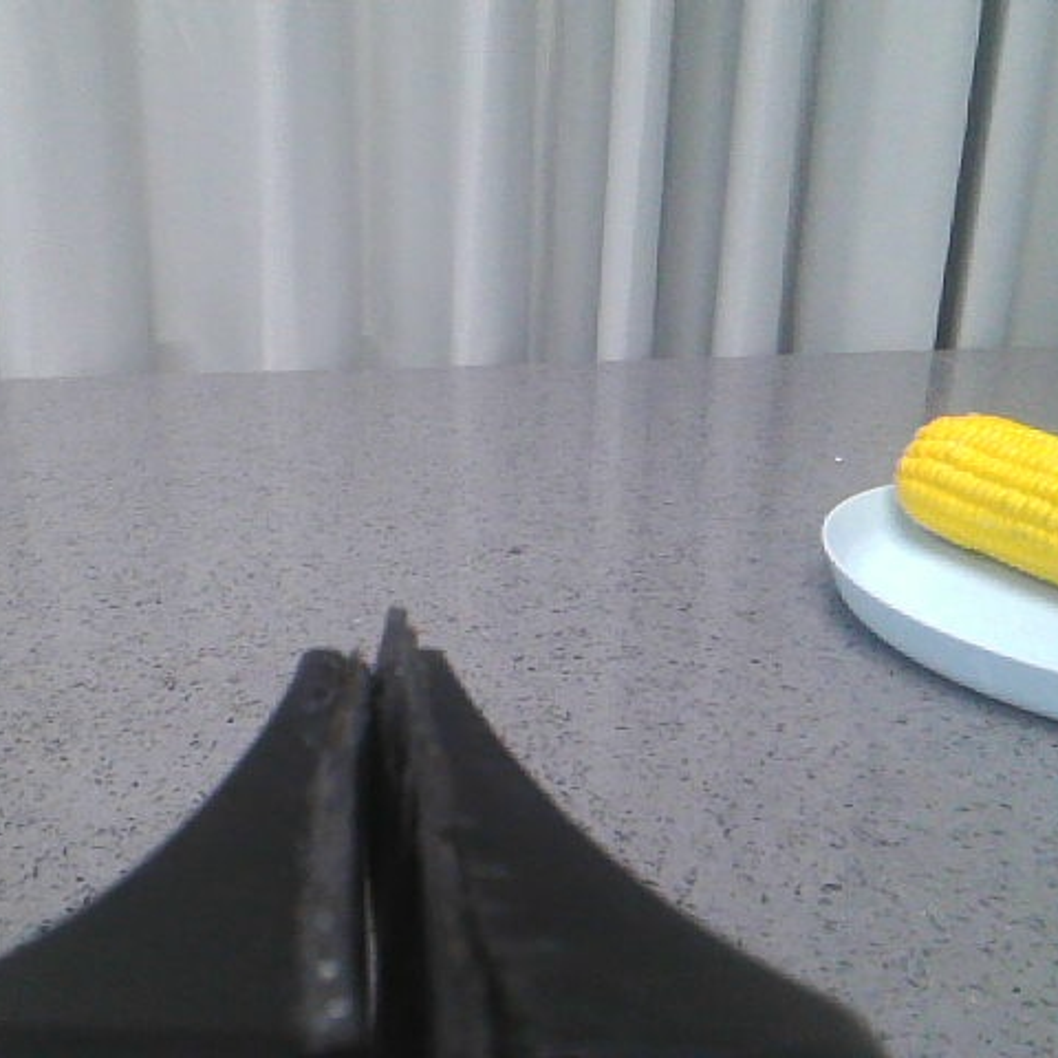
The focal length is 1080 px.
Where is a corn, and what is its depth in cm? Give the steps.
Location: (990, 483)
Edges: (982, 552), (1022, 423)
Span in pixels = √((1022 − 982)² + (552 − 423)²) = 135 px
True span ≈ 5.0 cm
Distance from the camera = focal length × true span ÷ span in pixels = 1080 × 5.0 ÷ 135 = 40.0 cm
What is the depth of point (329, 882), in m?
0.07
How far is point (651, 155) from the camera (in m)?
0.72
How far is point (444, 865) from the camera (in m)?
0.08
